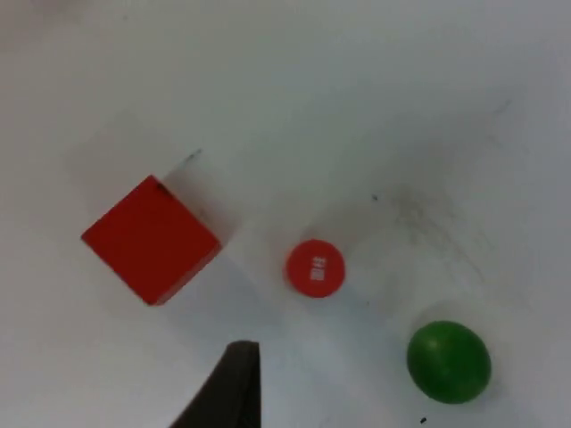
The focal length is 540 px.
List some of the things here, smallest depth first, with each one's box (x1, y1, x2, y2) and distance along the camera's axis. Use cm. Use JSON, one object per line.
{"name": "red round object", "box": [286, 240, 345, 298], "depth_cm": 25.8}
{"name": "red cube", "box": [82, 176, 221, 305], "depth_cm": 26.3}
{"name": "green ball", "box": [407, 321, 492, 404], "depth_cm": 28.3}

